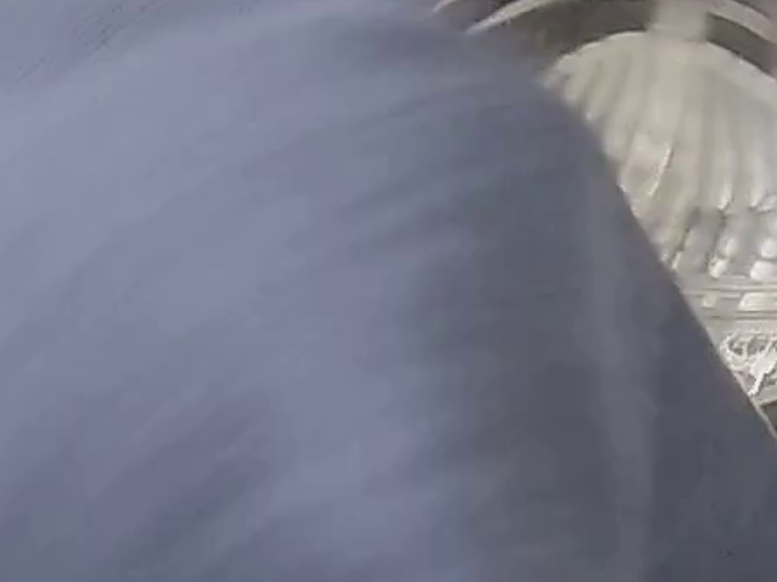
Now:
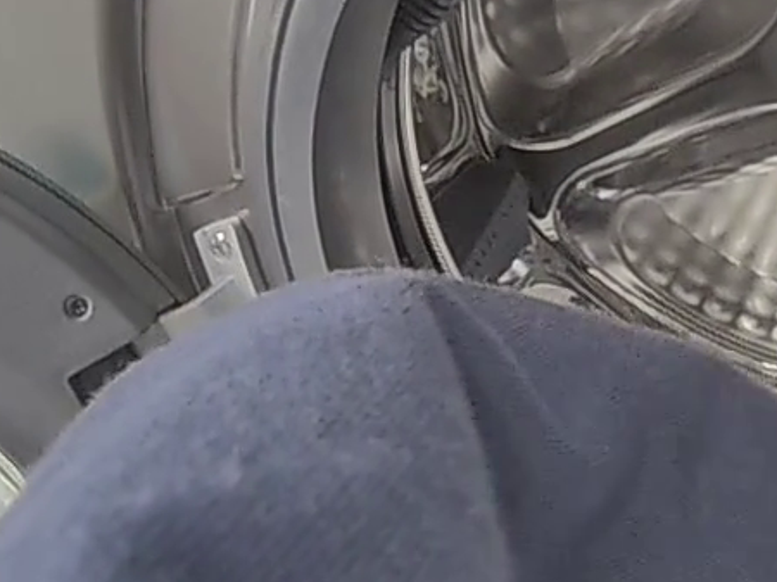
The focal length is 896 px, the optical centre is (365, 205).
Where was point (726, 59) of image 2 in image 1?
out of view
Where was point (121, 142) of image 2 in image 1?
out of view
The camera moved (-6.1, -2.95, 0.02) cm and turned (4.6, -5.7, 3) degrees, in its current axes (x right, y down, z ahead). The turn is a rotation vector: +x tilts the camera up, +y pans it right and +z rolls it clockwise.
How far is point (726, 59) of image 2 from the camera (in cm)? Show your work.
In image 1: out of view, so can't triangulate
Depth by eye ≈ 48.7 cm
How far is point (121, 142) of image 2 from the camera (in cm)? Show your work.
In image 1: out of view, so can't triangulate
Depth by eye ≈ 33.9 cm
